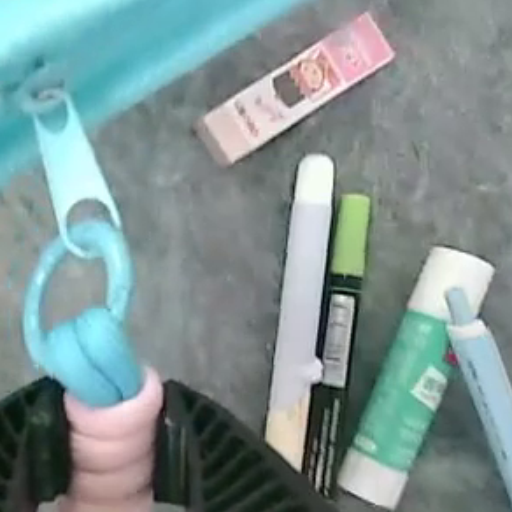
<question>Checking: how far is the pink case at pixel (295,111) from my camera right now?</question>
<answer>Approx. 23.2 cm</answer>
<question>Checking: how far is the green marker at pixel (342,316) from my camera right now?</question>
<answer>Approx. 24.7 cm</answer>
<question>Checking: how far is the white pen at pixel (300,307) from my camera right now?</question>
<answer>Approx. 24.3 cm</answer>
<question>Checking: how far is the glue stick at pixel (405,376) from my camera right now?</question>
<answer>Approx. 24.2 cm</answer>
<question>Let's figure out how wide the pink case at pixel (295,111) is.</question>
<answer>Approx. 1.6 cm</answer>
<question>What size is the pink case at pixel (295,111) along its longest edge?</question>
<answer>Approx. 6.2 cm</answer>
